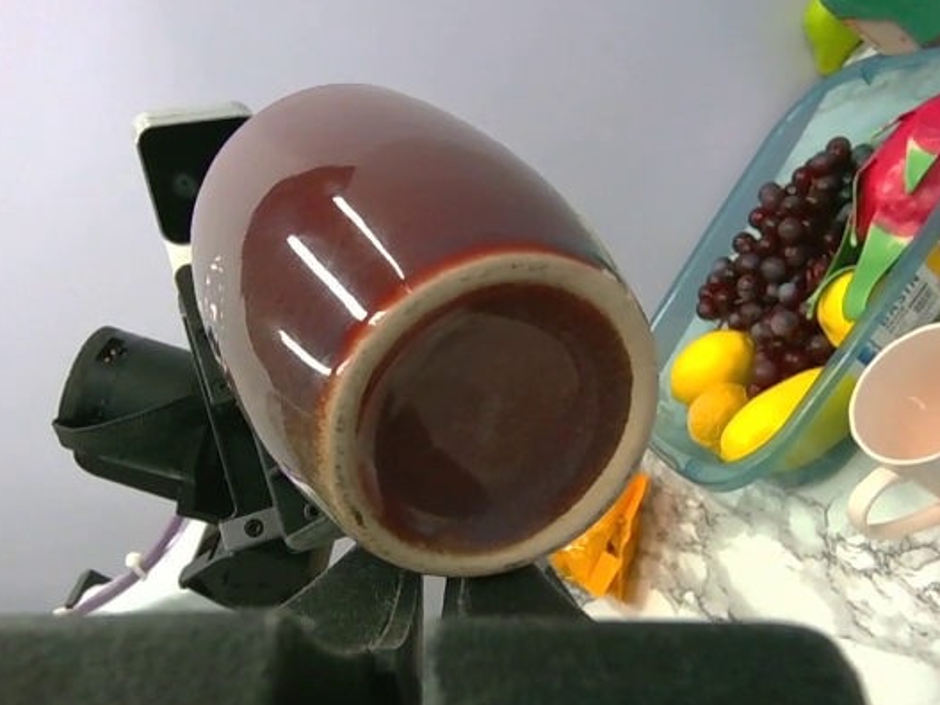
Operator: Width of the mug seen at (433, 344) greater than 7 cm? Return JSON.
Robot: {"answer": false}
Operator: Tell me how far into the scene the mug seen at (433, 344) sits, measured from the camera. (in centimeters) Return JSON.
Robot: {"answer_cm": 7.8}
